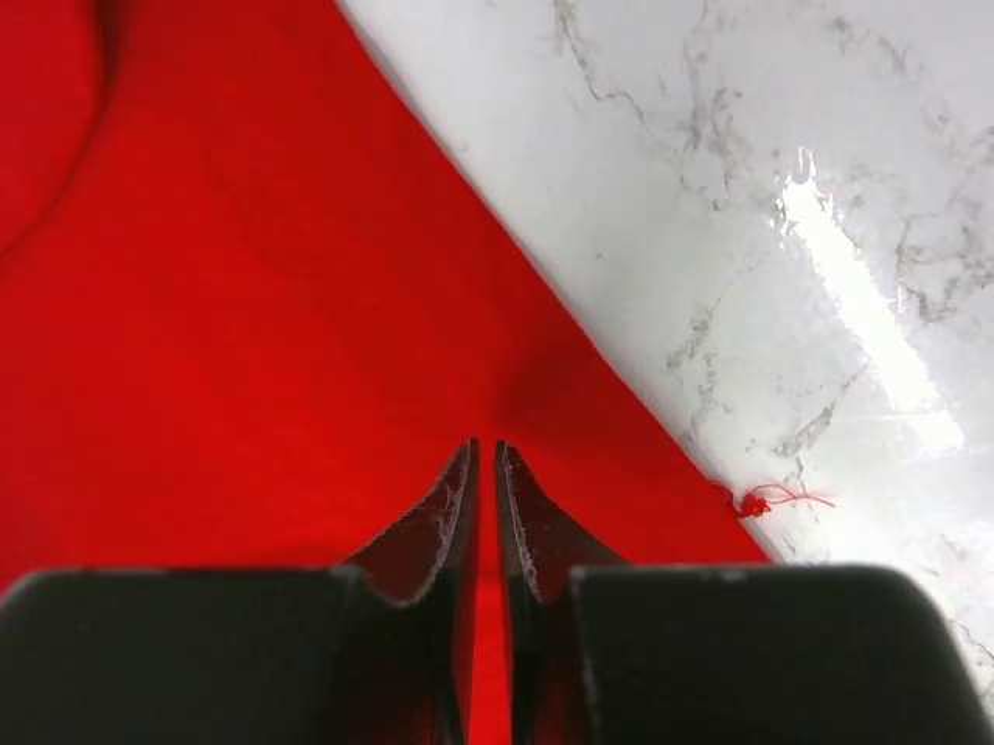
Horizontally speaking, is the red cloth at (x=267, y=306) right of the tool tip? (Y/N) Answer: N.
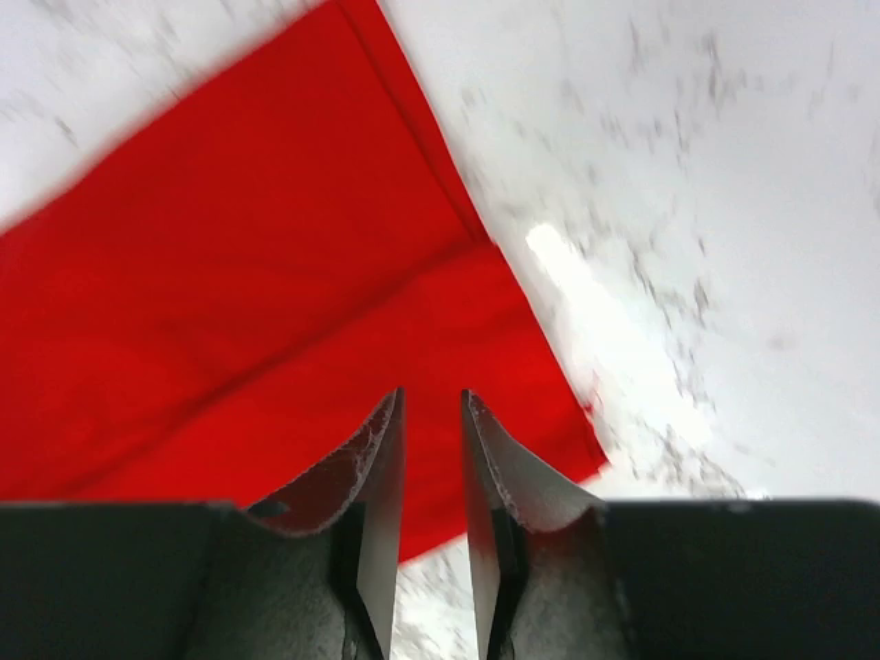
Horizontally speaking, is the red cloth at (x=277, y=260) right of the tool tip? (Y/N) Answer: N.
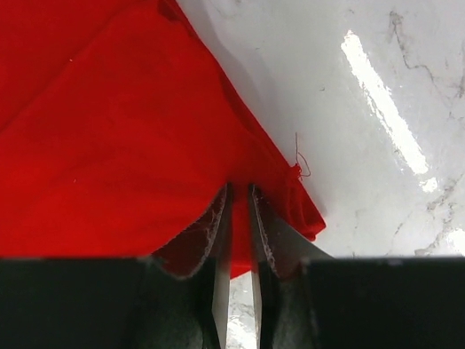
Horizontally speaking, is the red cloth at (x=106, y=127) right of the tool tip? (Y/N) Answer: N.
